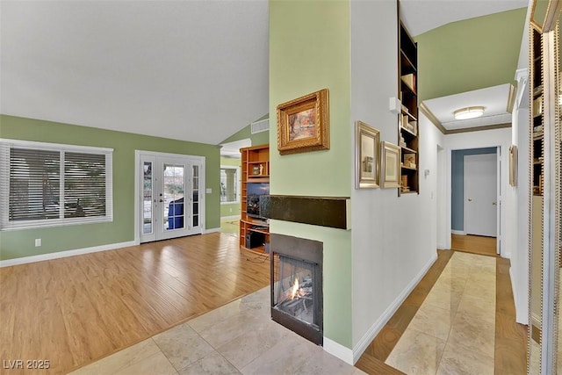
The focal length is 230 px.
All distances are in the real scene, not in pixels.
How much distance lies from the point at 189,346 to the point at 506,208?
16.7 feet

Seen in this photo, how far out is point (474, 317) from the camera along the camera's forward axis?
87.4 inches

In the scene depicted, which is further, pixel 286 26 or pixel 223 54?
pixel 223 54

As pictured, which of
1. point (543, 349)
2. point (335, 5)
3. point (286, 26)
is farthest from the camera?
point (286, 26)

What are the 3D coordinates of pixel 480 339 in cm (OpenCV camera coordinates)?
(164, 125, 191)

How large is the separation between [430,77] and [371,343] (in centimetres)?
342

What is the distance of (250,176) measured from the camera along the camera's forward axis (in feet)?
15.3

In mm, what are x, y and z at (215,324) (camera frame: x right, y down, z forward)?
(-599, 1253, 2123)

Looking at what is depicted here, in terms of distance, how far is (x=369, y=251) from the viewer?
1.85 m

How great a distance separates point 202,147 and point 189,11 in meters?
3.88

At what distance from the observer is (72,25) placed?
99.7 inches

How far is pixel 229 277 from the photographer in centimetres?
323

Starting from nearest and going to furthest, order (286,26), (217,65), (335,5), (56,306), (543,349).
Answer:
(543,349) → (335,5) → (286,26) → (56,306) → (217,65)

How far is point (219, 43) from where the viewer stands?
3143 millimetres

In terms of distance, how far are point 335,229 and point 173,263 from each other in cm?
324

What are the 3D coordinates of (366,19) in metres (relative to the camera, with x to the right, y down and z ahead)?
(0.67, -1.32, 1.82)

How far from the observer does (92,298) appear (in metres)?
2.66

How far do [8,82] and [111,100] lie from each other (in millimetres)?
1152

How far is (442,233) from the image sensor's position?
4.59 m

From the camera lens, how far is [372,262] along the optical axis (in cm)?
191

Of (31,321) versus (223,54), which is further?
(223,54)

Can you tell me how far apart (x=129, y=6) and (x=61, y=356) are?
3252 millimetres

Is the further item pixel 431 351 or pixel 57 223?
pixel 57 223
